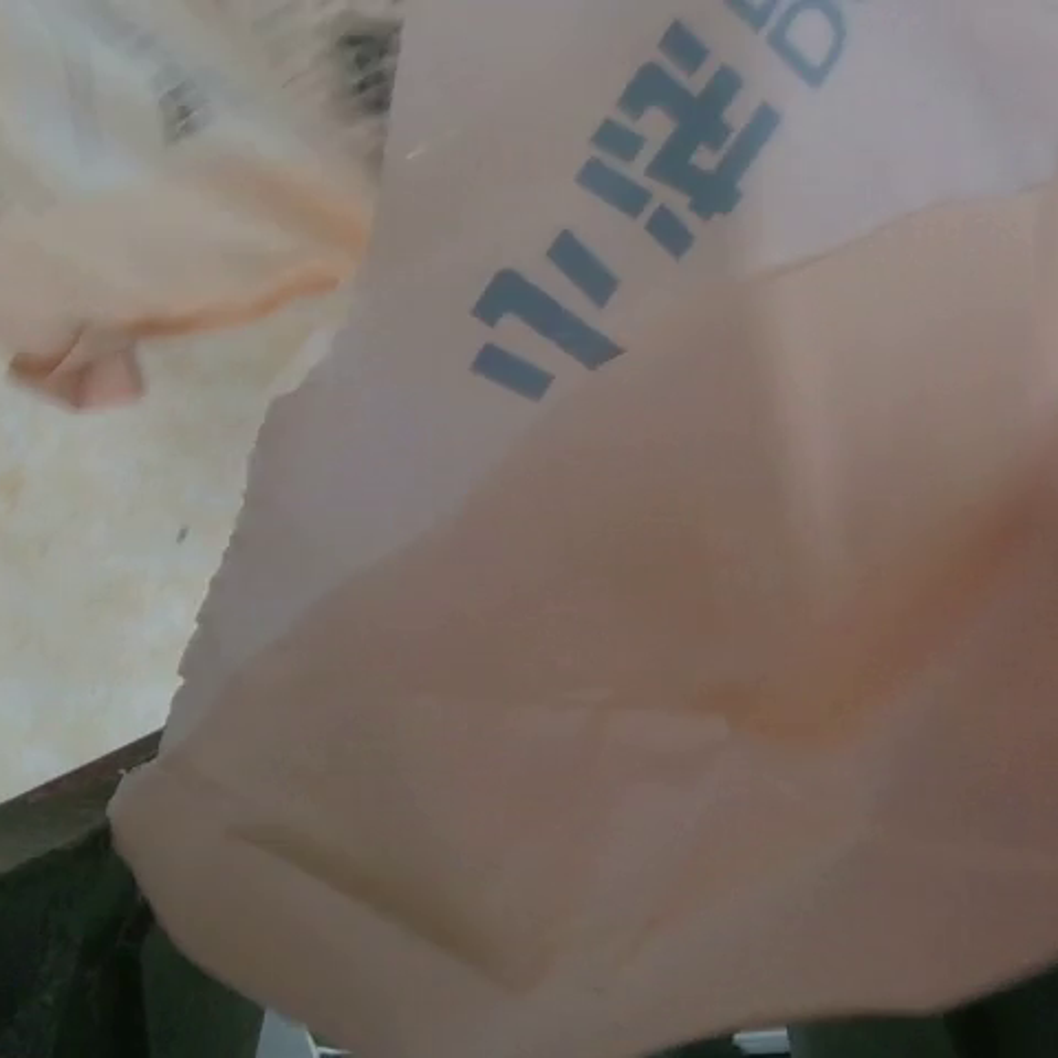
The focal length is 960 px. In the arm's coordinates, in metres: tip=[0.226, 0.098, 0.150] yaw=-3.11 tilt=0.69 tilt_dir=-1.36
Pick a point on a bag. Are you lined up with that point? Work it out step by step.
Bag: pixel (137, 137)
Where the gripper would land if it went straight down: (608, 518)
Gap right in the picture ≈ -0.079 m
Gap up in the picture ≈ 0.087 m
Picture right, in the arm's axes = (cos(yaw), sin(yaw)) = (cos(-3.11), sin(-3.11)) = (-1.000, -0.032)
Picture up, in the arm's axes = (-sin(yaw), cos(yaw)) = (0.032, -1.000)
Move = gap right * picture right + gap up * picture up = -0.079 * (-1.000, -0.032) + 0.087 * (0.032, -1.000) = (0.082, -0.084) m
New position = tip + move = (0.226, 0.098) + (0.082, -0.084) = (0.308, 0.014) m
Length of the move = sqrt(0.082^2 + (-0.084)^2) = 0.117 m
Lined up (within 0.02 m)? 0.117 >= 0.02, so no
